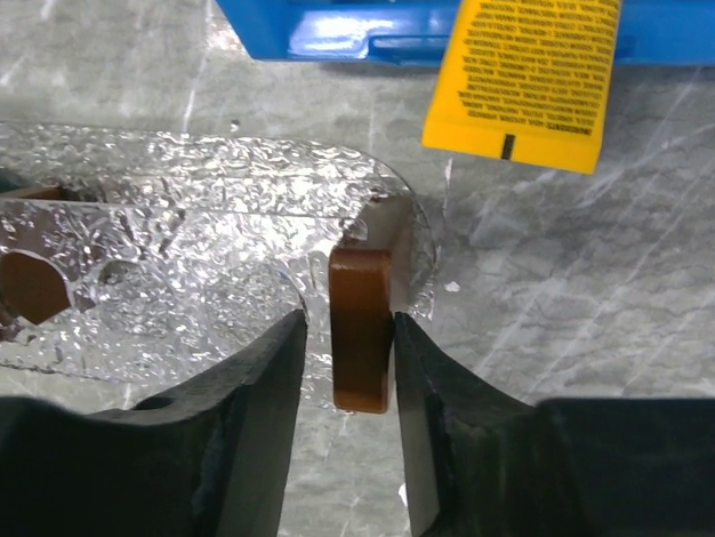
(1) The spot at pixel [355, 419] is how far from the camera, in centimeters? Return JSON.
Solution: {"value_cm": 26.0}
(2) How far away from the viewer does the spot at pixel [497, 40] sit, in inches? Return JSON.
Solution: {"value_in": 4.4}
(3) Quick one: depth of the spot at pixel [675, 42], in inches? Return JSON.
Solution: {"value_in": 4.7}
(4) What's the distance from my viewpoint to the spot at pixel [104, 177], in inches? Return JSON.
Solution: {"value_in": 9.2}
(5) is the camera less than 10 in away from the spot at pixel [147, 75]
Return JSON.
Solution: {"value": true}
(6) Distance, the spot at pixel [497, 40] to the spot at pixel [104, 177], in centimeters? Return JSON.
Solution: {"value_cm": 20.7}
